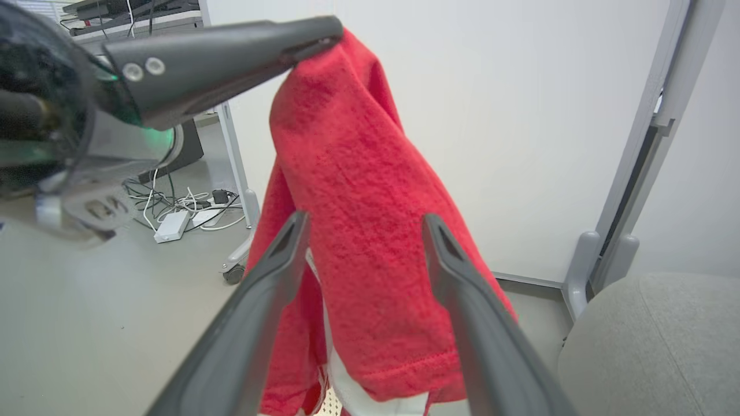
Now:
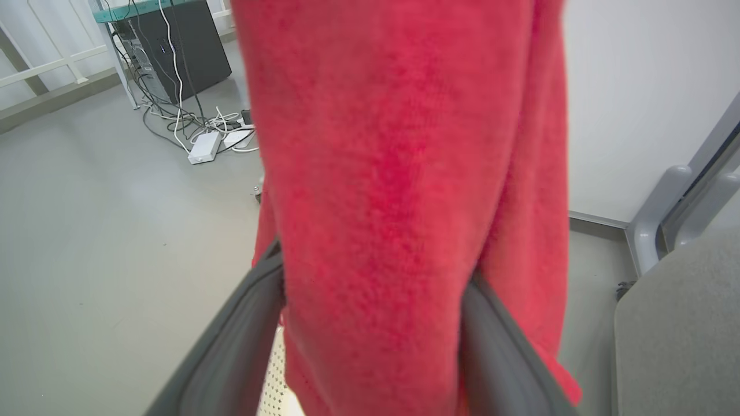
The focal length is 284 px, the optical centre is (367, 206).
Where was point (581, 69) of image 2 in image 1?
[499, 162]
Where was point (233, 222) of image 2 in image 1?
[199, 301]
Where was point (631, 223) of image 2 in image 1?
[564, 283]
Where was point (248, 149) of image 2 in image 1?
[217, 227]
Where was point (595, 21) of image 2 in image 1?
[502, 128]
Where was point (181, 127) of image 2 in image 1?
[150, 206]
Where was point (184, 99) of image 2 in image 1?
[156, 179]
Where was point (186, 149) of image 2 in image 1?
[153, 228]
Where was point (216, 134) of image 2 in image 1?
[185, 213]
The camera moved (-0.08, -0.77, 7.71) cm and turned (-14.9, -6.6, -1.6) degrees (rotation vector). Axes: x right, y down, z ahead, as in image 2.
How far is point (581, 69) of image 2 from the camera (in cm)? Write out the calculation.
In image 1: (499, 162)
Lens distortion: too large to triangulate
Depth by eye ~ 48.2 cm
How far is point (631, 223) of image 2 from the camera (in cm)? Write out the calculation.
In image 1: (564, 283)
Lens distortion: too large to triangulate
Depth by eye ~ 61.5 cm
